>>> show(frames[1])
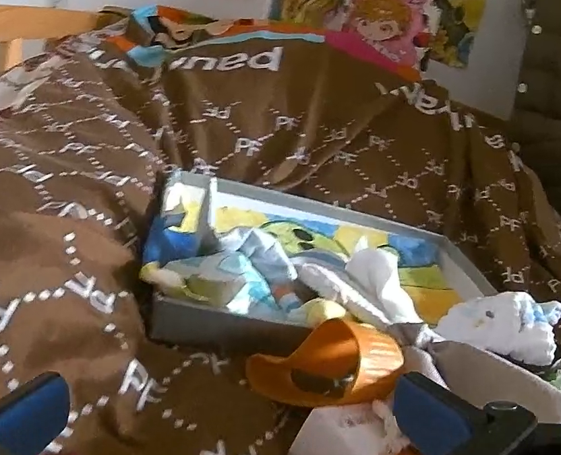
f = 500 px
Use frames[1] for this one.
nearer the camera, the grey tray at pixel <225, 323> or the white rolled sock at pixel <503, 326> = The grey tray.
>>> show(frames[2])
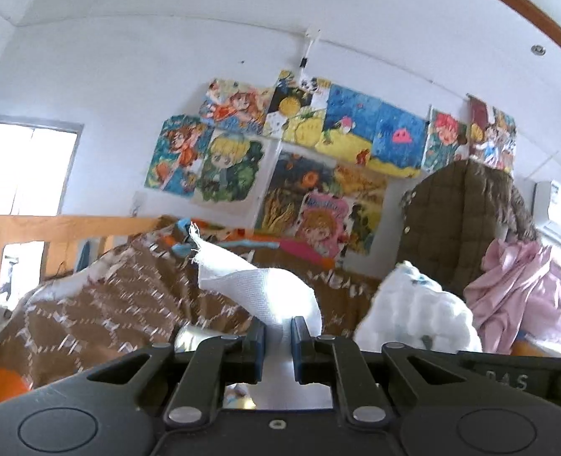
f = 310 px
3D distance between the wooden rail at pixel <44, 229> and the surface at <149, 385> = 61.5 centimetres.
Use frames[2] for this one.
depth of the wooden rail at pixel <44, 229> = 49.8 centimetres.
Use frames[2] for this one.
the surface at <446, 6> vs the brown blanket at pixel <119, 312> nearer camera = The brown blanket at pixel <119, 312>.
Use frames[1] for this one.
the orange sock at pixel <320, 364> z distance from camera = 28.5 centimetres.
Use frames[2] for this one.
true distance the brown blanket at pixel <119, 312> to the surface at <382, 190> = 123.8 centimetres.
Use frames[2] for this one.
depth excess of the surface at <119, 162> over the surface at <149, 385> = 132.3 centimetres.
